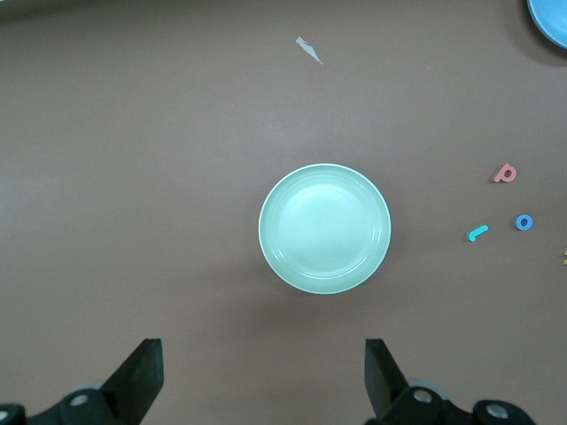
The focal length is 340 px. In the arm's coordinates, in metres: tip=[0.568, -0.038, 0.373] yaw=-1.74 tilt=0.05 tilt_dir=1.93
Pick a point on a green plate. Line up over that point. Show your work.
Green plate: pixel (324, 227)
Where the gripper would land: (291, 228)
Offset right in the picture ≈ 0.051 m
Offset up in the picture ≈ 0.002 m
Picture right, in the arm's axes = (cos(yaw), sin(yaw)) = (cos(-1.74), sin(-1.74)) = (-0.168, -0.986)
Picture up, in the arm's axes = (-sin(yaw), cos(yaw)) = (0.986, -0.168)
Move = offset right * picture right + offset up * picture up = 0.051 * (-0.168, -0.986) + 0.002 * (0.986, -0.168) = (-0.007, -0.051) m
New position = tip + move = (0.568, -0.038) + (-0.007, -0.051) = (0.561, -0.089) m
Distance to move = sqrt((-0.007)^2 + (-0.051)^2) = 0.051 m
Lined up before the move (within 0.02 m)? 0.051 >= 0.02, so no
